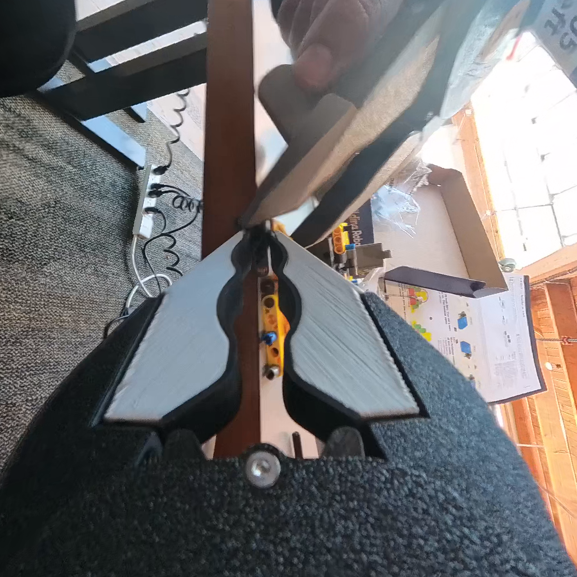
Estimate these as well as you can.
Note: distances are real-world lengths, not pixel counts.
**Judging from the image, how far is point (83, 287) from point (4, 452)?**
38.4 cm

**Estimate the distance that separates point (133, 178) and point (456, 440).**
116.3 cm

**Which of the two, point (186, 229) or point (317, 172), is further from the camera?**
point (186, 229)

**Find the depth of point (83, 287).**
80.5 cm

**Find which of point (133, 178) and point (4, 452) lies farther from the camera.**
point (133, 178)

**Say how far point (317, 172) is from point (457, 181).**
77.1 cm

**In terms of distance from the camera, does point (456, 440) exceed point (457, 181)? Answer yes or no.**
no

